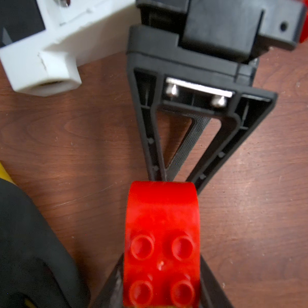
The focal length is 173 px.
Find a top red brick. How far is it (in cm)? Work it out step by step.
Pixel: (161, 227)
Edges: (125, 244), (200, 245)
Span in pixels = sqrt((200 - 125)^2 + (245 - 244)^2) = 75 px
Actual span ≈ 3.1 cm
Depth = focal length * actual span / span in pixels = 173 * 3.1 / 75 = 7.2 cm
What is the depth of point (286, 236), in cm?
16.9
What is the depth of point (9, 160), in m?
0.171
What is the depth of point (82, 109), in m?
0.178
